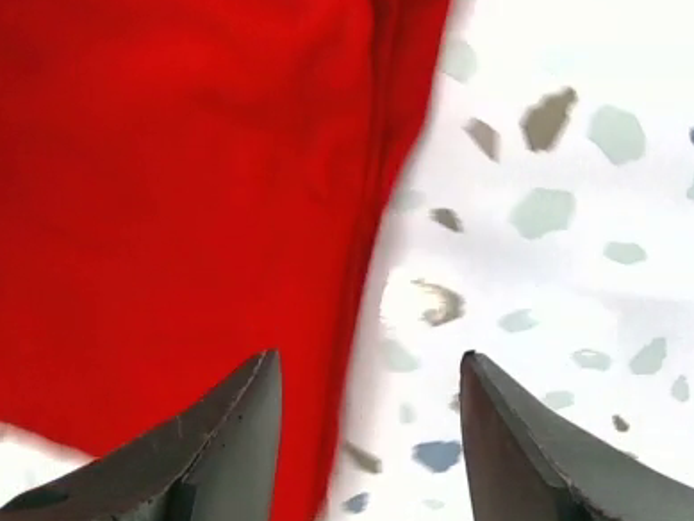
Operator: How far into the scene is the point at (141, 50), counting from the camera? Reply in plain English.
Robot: Roughly 9.3 in from the viewpoint.
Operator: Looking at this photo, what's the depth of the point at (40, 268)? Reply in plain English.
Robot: Maybe 10.8 in.
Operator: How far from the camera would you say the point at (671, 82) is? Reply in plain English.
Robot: I'd say 7.5 in.
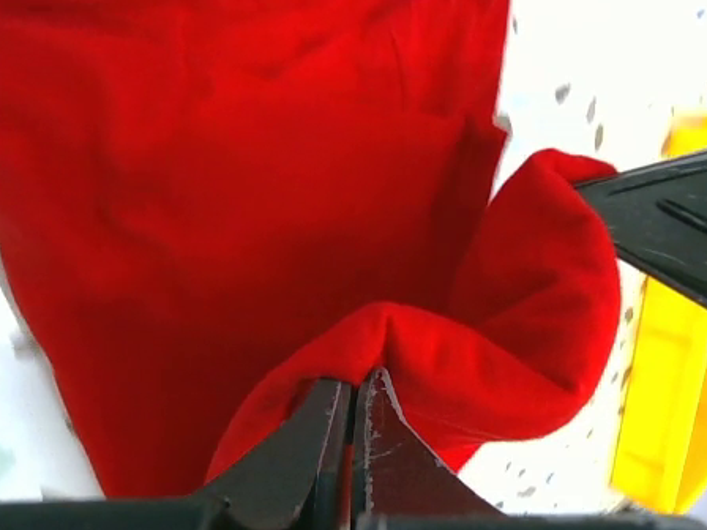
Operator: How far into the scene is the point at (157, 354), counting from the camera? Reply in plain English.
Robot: Roughly 8.4 in from the viewpoint.
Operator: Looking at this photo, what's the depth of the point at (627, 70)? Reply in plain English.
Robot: Maybe 16.1 in.
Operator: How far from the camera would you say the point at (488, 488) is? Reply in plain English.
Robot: I'd say 16.4 in.
